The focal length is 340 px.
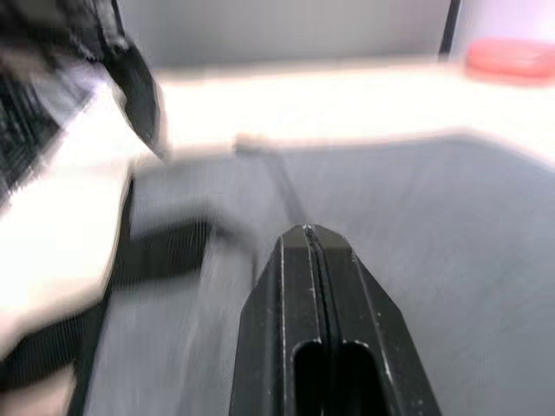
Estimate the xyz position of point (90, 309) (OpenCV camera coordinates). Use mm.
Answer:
(-82, 45, 147)

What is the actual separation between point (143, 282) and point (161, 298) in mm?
15

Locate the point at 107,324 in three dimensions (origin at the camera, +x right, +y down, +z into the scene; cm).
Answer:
(-7.1, 4.9, 14.0)

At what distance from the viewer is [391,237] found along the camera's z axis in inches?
6.69

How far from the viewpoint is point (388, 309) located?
2.53 inches

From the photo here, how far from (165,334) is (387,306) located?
0.101 m

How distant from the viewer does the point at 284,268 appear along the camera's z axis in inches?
2.76

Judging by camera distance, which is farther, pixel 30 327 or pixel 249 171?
pixel 249 171

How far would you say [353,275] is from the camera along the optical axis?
0.069m

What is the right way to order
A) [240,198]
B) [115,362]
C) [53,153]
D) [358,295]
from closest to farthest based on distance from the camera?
[358,295]
[115,362]
[240,198]
[53,153]

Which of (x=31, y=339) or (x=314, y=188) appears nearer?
(x=31, y=339)

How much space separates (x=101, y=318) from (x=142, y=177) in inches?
4.91

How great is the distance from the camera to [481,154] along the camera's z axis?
0.271 meters

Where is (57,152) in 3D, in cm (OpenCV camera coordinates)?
(-20.2, -5.0, 30.9)

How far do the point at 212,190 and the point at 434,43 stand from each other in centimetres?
77.4

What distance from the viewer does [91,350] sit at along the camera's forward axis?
13.2 cm

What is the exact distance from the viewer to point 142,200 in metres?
0.216

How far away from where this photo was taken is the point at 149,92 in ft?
0.676

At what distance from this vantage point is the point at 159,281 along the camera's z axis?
0.157 metres

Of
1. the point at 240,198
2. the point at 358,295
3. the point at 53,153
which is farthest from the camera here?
the point at 53,153

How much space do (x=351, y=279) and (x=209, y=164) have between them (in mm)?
202

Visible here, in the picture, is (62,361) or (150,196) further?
(150,196)

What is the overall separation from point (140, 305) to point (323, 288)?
10.9cm
